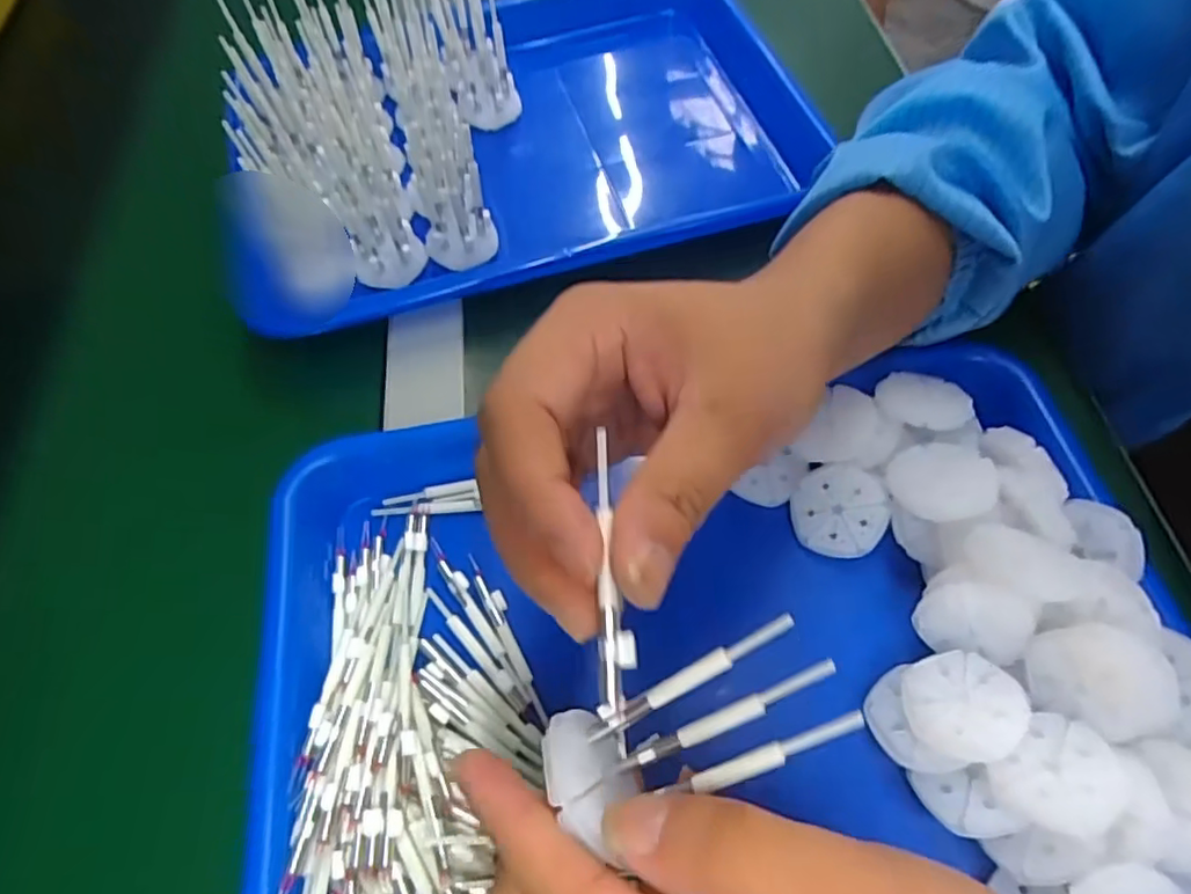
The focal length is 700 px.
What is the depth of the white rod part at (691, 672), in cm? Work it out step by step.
Opposite edges: (590, 728), (793, 627)
True size ≈ 6.1 cm
Size in the image = √((793 − 590)² + (728 − 627)²) = 227 px
Distance from the camera = focal length × true size ÷ size in the image = 700 × 6.1 ÷ 227 = 18.8 cm
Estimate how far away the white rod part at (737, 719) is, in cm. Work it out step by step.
Opposite edges: (619, 769), (835, 668)
True size ≈ 6.5 cm
Size in the image = √((835 − 619)² + (769 − 668)²) = 238 px
Distance from the camera = focal length × true size ÷ size in the image = 700 × 6.5 ÷ 238 = 19.1 cm
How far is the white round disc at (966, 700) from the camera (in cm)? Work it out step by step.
Opposite edges: (903, 706), (1031, 707)
True size ≈ 4.4 cm
Size in the image = √((1031 − 903)² + (707 − 706)²) = 128 px
Distance from the camera = focal length × true size ÷ size in the image = 700 × 4.4 ÷ 128 = 24.1 cm
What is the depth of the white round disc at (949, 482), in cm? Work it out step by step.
Opposite edges: (885, 482), (999, 482)
True size ≈ 4.4 cm
Size in the image = 999 − 885 = 114 px
Distance from the camera = focal length × true size ÷ size in the image = 700 × 4.4 ÷ 114 = 27.0 cm
